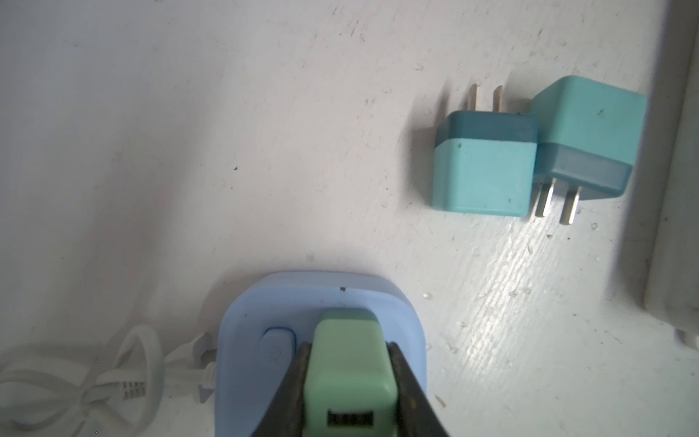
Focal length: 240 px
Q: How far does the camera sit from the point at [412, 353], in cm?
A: Approximately 11.1 centimeters.
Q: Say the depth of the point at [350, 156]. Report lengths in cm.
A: Approximately 14.1 centimeters.
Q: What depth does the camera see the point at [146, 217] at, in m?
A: Depth: 0.148 meters.
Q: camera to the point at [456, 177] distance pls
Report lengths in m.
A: 0.114 meters, roughly.
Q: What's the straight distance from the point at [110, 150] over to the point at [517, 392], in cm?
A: About 27.3 centimeters, straight-line.
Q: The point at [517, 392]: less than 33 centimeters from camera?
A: Yes
